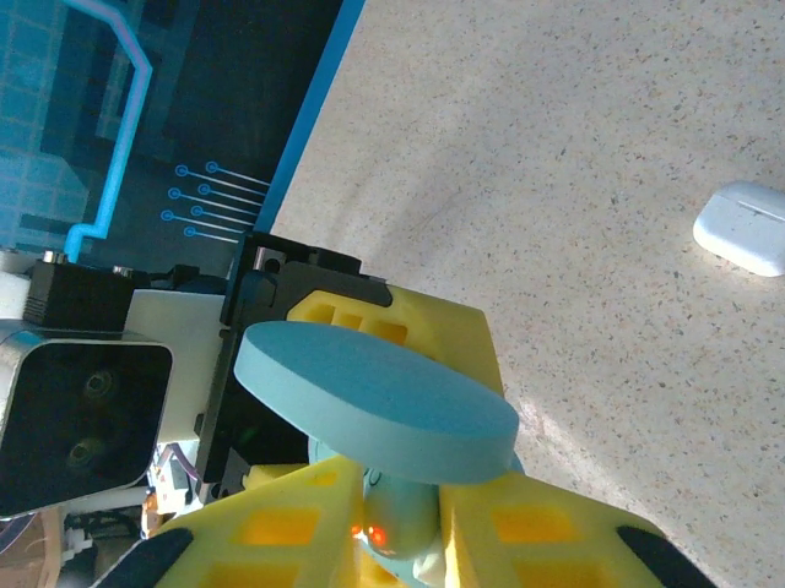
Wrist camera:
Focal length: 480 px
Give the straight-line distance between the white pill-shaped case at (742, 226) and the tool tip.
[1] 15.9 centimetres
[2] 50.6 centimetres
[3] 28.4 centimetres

[3] 28.4 centimetres

